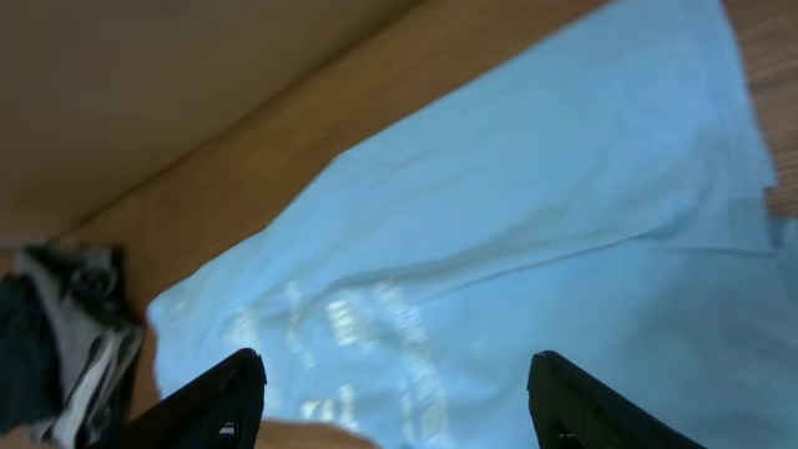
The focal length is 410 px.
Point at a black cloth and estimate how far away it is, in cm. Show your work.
Location: (29, 354)
Edge pixels: (31, 282), (31, 422)
Span in the image = 422 - 282 = 140 px
Real span ≈ 20.9 cm
Distance = focal length · real span / span in the image = 410 · 20.9 / 140 = 61.2 cm
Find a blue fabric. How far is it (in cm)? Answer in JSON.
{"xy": [541, 220], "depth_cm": 28.6}
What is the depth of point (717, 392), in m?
0.228
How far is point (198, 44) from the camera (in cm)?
33.9
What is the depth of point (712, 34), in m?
0.233
